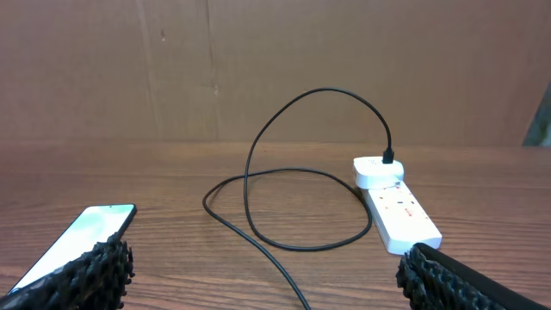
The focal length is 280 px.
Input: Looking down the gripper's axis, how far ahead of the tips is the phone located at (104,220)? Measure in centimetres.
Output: Looks like 23.7cm.
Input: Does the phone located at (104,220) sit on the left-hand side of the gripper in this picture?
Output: Yes.
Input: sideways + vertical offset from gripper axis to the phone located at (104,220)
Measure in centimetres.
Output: Move 23.4cm left and 17.1cm down.
